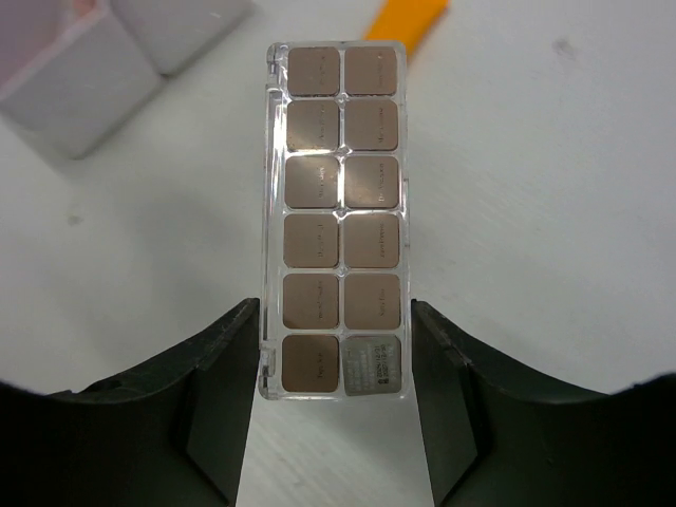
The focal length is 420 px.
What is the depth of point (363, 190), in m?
0.146
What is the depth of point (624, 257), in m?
0.243
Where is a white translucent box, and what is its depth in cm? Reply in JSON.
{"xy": [107, 63], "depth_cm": 26.2}
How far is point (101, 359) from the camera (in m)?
0.266
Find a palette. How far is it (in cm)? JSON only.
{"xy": [340, 201], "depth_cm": 14.5}
